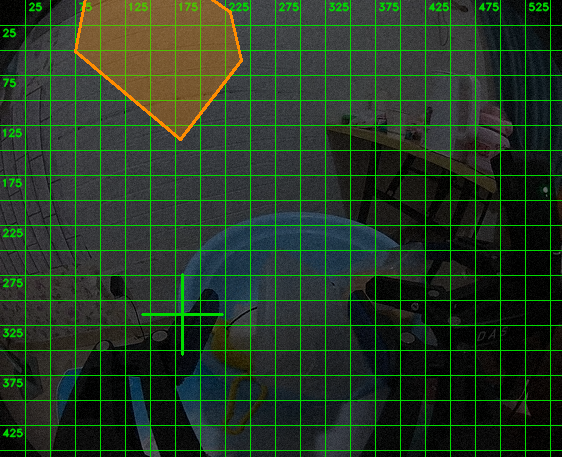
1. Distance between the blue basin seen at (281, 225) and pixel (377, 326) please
0.236 metres
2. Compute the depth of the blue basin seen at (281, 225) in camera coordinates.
0.305 metres
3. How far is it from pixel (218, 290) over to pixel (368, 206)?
0.755 metres
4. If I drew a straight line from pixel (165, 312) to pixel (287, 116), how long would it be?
0.847 metres
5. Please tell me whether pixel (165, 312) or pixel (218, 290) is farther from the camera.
pixel (165, 312)
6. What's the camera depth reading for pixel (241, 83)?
0.488 metres
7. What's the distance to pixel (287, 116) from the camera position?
0.604 metres
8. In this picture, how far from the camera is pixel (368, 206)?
0.828 metres
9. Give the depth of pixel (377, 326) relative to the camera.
0.077 metres
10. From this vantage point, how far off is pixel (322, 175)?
0.778 metres
